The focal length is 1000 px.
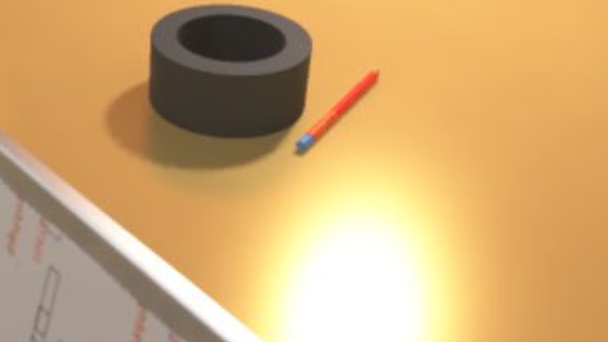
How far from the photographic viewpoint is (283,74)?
0.657 metres

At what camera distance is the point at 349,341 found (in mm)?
520

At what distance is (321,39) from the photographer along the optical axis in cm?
81.0

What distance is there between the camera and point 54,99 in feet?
2.250
